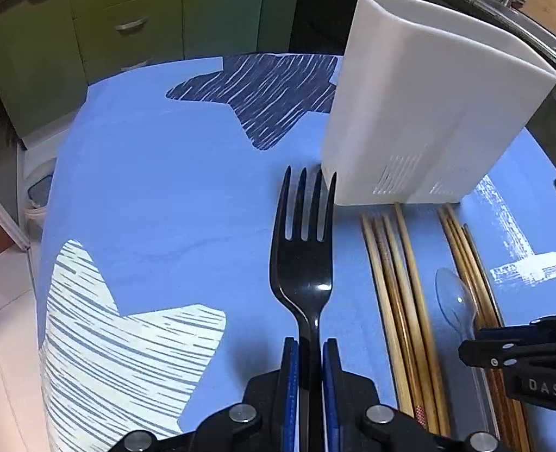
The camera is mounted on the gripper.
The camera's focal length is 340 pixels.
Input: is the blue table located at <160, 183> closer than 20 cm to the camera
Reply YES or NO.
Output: NO.
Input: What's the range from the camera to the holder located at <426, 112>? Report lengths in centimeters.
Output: Around 18.1 cm.
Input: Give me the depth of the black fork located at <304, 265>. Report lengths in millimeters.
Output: Around 126 mm.
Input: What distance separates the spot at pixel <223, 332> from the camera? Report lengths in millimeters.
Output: Around 199 mm.
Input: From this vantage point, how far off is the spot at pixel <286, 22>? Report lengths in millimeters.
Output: Around 1318 mm.
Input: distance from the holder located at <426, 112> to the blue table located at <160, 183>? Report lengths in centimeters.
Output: Around 20.6 cm.
